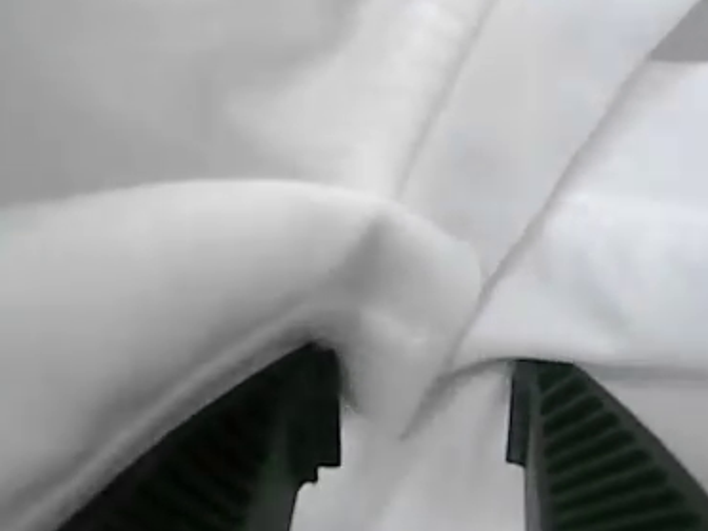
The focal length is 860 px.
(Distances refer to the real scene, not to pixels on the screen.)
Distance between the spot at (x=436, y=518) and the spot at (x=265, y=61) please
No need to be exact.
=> Somewhere around 3 inches.
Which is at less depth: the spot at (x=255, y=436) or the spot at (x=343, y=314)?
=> The spot at (x=255, y=436) is the nearer one.
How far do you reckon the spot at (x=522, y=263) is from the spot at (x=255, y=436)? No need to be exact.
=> I'd say 2 inches.
